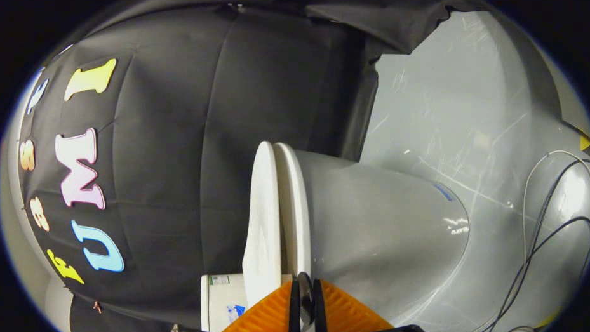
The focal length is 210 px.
measured depth of the spot at pixel 321,139 (cm): 74.1
the spot at pixel 252,113 to the spot at pixel 440,80 depth separation (cm): 24.1
lens-to-spot at pixel 331,42 distance (cm): 65.6
